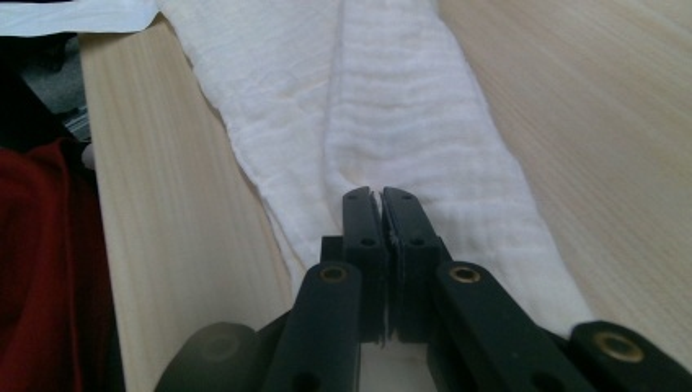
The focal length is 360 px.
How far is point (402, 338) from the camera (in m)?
0.077
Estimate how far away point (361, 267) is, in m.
0.076
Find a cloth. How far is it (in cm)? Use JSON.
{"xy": [392, 115], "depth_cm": 12.7}
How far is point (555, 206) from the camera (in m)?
0.112
